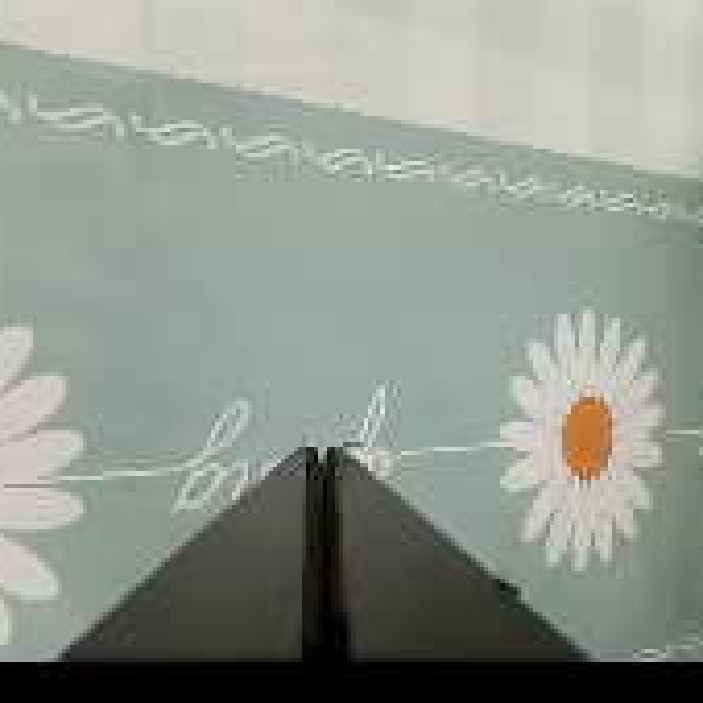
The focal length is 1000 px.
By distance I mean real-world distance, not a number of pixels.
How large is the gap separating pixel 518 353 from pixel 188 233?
0.563ft

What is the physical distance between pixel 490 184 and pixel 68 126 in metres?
0.19

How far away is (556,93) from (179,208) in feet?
0.67

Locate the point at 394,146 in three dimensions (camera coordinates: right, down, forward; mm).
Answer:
(17, -82, 397)

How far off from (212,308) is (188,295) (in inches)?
0.42

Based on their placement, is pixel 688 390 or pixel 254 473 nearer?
pixel 254 473

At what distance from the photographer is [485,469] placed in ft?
1.41

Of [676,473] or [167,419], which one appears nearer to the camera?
[167,419]

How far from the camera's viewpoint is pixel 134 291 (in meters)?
0.33

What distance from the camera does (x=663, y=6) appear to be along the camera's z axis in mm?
505

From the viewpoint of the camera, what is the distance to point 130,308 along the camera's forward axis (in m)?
0.33

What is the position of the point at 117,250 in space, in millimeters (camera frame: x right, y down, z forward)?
(-76, -33, 323)

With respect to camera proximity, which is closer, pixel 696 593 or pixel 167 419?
pixel 167 419

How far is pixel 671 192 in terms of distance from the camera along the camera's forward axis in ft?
1.68

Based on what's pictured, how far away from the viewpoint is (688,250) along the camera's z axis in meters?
0.52

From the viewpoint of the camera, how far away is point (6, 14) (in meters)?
0.30

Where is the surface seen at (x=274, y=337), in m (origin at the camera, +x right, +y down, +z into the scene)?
(-0.028, -0.005, 0.362)

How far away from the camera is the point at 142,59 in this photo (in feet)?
1.07

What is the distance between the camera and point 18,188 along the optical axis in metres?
0.30

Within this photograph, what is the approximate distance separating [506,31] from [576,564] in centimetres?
24.6

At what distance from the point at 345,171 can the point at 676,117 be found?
221 mm
